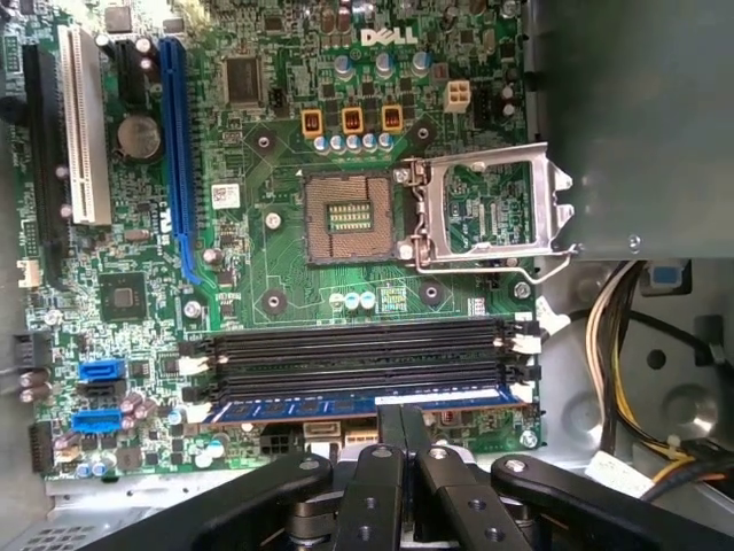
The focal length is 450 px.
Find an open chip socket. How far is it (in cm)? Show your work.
Location: (350, 217)
Edge pixels: (305, 219), (391, 219)
Size in the image = 391 − 305 = 86 px
Physical size ≈ 4.0 cm
Depth = focal length × physical size ÷ size in the image = 450 × 4.0 ÷ 86 = 20.9 cm
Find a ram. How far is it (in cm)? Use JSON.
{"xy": [345, 406], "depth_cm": 19.6}
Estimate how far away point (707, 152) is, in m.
0.116
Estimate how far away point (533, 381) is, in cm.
20.6
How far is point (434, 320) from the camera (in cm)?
21.4
